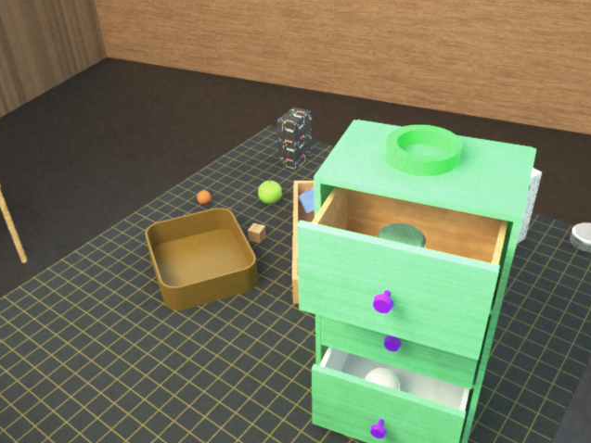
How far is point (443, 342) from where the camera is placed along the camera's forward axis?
807mm

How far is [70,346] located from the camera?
1.296 m

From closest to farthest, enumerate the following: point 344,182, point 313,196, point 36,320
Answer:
point 344,182 → point 36,320 → point 313,196

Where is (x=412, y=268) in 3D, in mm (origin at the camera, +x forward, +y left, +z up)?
(755, -145, -58)

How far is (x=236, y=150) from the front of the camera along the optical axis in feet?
6.396

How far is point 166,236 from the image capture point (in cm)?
156.2

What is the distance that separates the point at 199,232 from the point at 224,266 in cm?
15.5

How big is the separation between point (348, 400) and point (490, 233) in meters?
0.376

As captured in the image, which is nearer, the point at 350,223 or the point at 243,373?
the point at 350,223

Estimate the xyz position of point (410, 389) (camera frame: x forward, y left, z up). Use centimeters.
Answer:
(117.3, -22.2, -32.5)

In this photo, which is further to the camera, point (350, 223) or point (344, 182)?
point (350, 223)

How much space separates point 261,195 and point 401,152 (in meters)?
0.850

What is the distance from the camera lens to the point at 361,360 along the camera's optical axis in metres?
1.232

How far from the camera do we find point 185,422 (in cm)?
113.8

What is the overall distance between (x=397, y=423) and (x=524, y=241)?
0.725 meters

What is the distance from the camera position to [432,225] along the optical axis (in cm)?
93.4

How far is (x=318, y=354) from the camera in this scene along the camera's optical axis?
3.565 ft
